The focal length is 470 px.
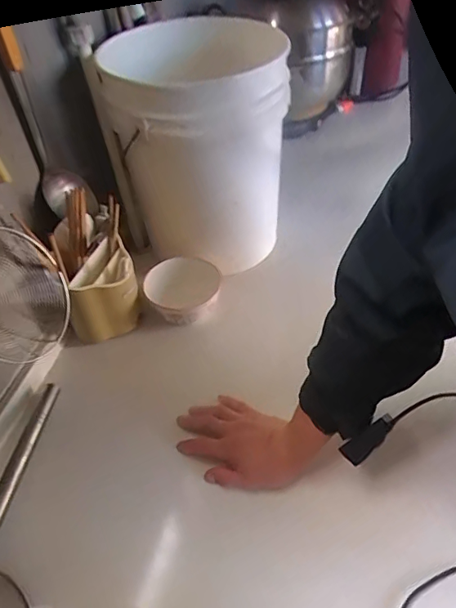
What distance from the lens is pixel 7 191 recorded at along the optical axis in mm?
612

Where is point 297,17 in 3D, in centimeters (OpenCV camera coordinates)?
(15.9, -65.8, 107.7)

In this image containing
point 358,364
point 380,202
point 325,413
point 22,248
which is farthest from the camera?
point 22,248

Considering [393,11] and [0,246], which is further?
[393,11]

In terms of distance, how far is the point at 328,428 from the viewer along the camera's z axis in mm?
543

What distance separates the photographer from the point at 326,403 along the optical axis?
528mm

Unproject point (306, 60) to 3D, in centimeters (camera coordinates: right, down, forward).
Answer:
(17.5, -54.0, 104.0)

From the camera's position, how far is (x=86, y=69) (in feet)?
2.261

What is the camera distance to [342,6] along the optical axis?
3.542ft

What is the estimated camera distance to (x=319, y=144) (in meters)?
1.288

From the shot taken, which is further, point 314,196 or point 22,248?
point 314,196

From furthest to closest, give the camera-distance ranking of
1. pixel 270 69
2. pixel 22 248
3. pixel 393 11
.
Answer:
pixel 393 11 > pixel 270 69 > pixel 22 248

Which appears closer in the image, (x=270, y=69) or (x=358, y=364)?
(x=358, y=364)

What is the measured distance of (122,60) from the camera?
68.9 cm

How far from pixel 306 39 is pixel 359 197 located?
504mm

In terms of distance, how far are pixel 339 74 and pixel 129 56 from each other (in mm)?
609

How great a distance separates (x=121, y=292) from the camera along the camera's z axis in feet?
2.271

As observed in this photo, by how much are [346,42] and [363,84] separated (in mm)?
254

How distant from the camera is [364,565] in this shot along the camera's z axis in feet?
1.853

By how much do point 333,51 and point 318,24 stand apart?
68 millimetres

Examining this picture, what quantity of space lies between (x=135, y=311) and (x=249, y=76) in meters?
0.381

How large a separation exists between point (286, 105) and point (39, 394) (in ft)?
1.867

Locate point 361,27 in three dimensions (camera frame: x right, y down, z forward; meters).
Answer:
(0.352, -0.730, 1.235)
